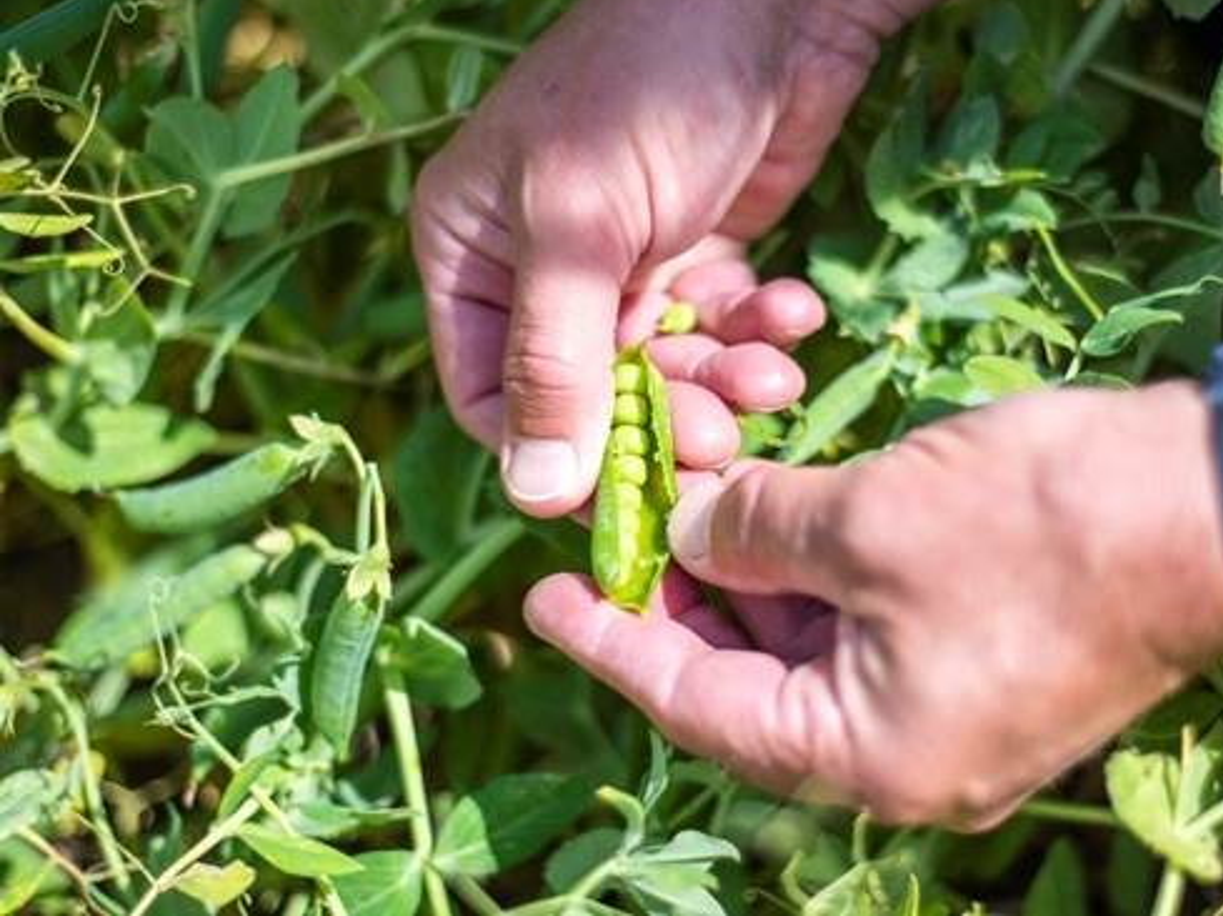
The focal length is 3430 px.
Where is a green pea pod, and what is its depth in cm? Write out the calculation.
Position in the image: (634, 486)
Edges: (629, 609), (641, 349)
Size in the image = √((641 - 629)² + (609 - 349)²) = 260 px
Real size ≈ 6.2 cm
Distance = focal length · real size / size in the image = 3430 · 6.2 / 260 = 81.8 cm
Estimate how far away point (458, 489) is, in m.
0.898
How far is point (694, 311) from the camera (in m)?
0.873
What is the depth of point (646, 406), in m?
0.822
